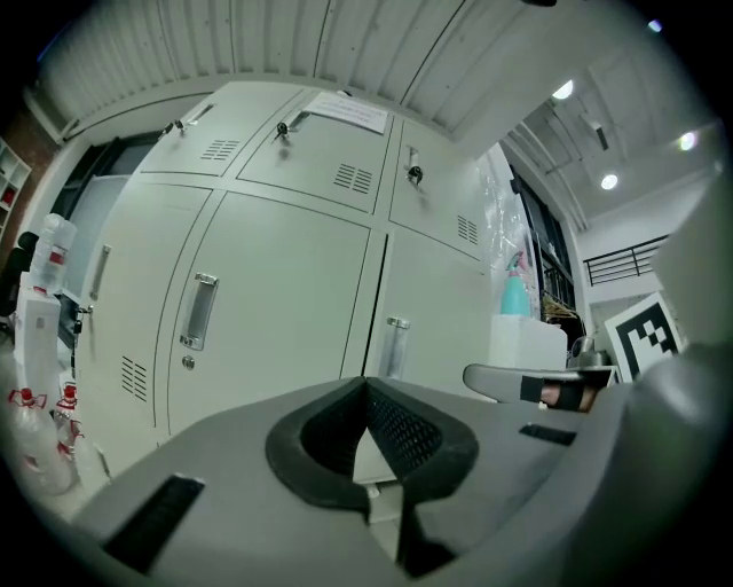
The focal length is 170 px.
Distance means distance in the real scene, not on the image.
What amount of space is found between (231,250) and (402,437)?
295mm

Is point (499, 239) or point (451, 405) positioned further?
point (499, 239)

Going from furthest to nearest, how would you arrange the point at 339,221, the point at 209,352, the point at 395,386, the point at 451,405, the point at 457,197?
the point at 457,197
the point at 339,221
the point at 209,352
the point at 395,386
the point at 451,405

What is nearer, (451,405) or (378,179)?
(451,405)

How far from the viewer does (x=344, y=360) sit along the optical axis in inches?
9.56

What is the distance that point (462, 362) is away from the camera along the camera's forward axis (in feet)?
1.01

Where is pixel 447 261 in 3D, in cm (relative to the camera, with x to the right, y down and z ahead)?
(16.5, -6.3, 33.3)

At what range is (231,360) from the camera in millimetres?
195

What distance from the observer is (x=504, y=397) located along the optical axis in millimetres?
107

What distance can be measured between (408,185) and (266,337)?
39.7 cm

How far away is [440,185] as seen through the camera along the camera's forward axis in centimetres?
37.6

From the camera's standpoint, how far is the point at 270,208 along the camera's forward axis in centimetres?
24.3

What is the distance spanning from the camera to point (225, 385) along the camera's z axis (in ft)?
0.61

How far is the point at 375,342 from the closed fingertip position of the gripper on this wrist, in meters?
0.15

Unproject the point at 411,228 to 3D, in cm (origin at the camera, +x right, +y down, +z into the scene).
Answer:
(8.8, -12.4, 31.9)

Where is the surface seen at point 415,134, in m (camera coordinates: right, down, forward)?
(0.143, -0.466, 0.395)

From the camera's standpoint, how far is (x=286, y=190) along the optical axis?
0.838 feet

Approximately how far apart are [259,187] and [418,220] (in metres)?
0.30

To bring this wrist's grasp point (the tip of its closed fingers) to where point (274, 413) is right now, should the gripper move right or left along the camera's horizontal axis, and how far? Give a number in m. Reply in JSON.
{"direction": "left", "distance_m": 0.048}

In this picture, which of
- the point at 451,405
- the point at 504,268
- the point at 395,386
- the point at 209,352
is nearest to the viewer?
the point at 451,405

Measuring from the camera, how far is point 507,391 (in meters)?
0.11

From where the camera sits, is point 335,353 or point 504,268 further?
point 504,268

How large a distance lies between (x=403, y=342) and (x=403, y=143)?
1.589ft

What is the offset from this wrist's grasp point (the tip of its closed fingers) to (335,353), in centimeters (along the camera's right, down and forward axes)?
(-5.4, 3.5, 13.1)

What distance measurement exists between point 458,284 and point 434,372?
0.18 m

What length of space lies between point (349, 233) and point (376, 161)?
0.664ft

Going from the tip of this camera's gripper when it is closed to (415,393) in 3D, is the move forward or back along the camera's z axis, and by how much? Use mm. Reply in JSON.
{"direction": "back", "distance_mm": 26}
